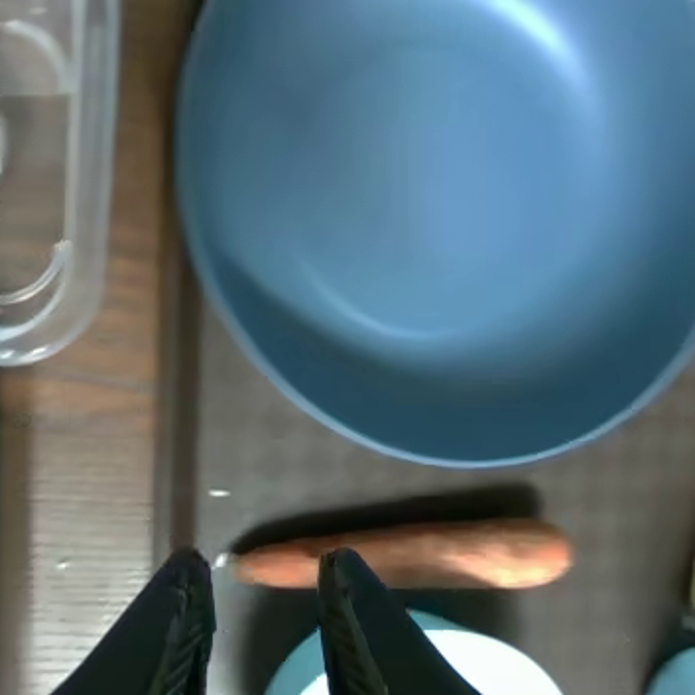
### Robot, how far forward along the tool axis is the dark blue bowl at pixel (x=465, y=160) from your fingertips? (in mm) No need to be exact.
Roughly 193 millimetres.

### What lateral and vertical jog brings the TCP onto the line toward the dark blue bowl? (in mm) No need to be exact.
Needs 83 millimetres to the right and 30 millimetres up to point at the dark blue bowl.

